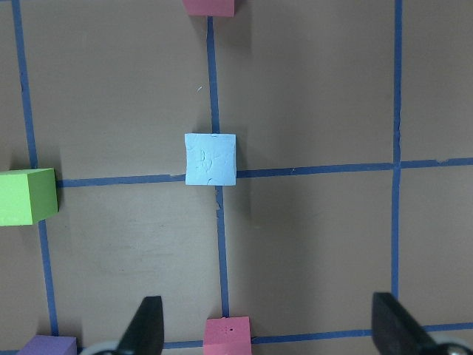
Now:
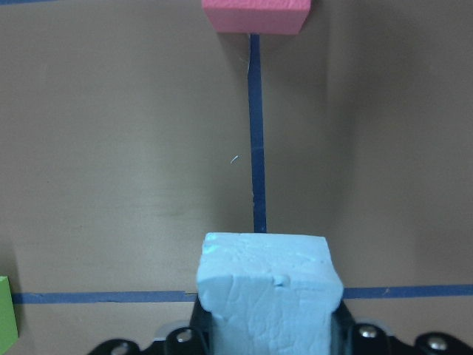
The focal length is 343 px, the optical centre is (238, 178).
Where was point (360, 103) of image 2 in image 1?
[270, 56]
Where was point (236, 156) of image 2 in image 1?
[201, 87]
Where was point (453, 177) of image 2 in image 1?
[325, 98]
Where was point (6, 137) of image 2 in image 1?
[59, 76]
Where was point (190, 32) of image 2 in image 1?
[173, 15]
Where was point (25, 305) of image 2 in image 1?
[64, 188]
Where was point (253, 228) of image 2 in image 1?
[212, 131]
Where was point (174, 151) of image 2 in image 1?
[164, 85]
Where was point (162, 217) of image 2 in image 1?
[156, 126]
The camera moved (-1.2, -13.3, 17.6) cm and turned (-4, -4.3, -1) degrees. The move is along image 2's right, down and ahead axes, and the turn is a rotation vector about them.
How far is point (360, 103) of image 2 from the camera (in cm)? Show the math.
In image 1: (270, 56)
Lens distortion: small
Corrected for the turn = (270, 56) rotated by (4, 4.3, 1) degrees = (300, 28)
Disparity in y = 28 - 103 = -75 px
Pixels from centre = 28 - 178 = -150 px
Depth = (focal length * move down - pixels from centre * move ahead) / disparity = (343 * (-13.3) - (-150) * 17.6) / (-75) = (-4561.9 - (-2640)) / (-75) = -1921.9 / (-75) = 25.6 cm
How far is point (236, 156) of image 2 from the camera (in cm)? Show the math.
In image 1: (201, 87)
Lens distortion: small
Corrected for the turn = (201, 87) rotated by (4, 4.3, 1) degrees = (228, 61)
Disparity in y = 61 - 156 = -95 px
Pixels from centre = 61 - 178 = -117 px
Depth = (focal length * move down - pixels from centre * move ahead) / disparity = (343 * (-13.3) - (-117) * 17.6) / (-95) = (-4561.9 - (-2059.2)) / (-95) = -2502.7 / (-95) = 26.3 cm
